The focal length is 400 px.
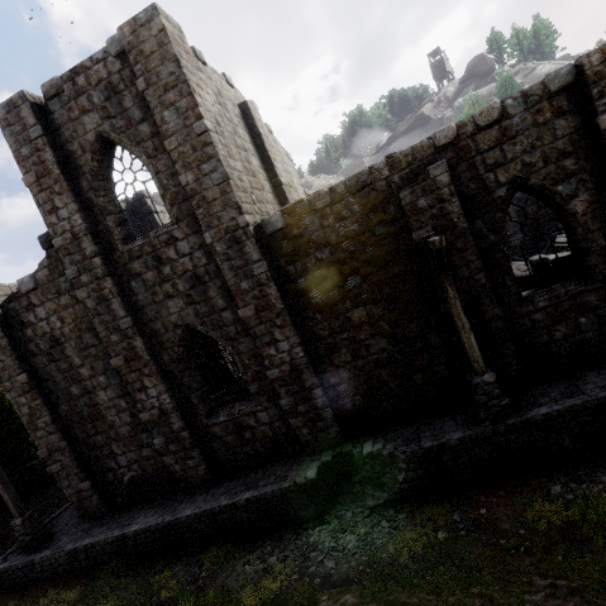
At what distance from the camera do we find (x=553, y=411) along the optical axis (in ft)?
28.4

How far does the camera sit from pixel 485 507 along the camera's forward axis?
856cm

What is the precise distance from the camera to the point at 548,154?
31.6ft

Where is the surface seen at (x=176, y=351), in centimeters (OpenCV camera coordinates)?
(-393, 155, 1291)

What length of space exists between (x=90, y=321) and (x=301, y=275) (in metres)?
7.23

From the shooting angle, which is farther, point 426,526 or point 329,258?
point 329,258

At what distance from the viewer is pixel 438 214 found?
10.2m

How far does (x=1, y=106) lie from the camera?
41.8 ft

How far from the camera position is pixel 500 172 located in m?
9.97

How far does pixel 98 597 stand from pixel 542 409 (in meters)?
13.0

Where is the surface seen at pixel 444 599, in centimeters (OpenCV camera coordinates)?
(252, 526, 671)

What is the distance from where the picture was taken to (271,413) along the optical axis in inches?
494

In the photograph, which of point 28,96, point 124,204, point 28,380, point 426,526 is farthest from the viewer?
point 124,204

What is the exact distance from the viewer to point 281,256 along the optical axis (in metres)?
11.7

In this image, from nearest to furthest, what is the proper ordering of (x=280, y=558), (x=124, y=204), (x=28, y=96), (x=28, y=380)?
(x=280, y=558), (x=28, y=96), (x=28, y=380), (x=124, y=204)

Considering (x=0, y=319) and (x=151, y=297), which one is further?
(x=0, y=319)

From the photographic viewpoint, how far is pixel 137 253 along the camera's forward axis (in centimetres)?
1272

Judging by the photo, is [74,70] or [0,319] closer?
[74,70]

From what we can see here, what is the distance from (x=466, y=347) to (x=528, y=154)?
16.2 feet

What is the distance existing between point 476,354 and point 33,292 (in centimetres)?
1379

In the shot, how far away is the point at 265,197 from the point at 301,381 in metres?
6.84

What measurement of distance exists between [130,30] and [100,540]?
48.2 ft

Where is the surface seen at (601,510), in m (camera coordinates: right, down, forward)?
(5.41, 3.76, 6.77)
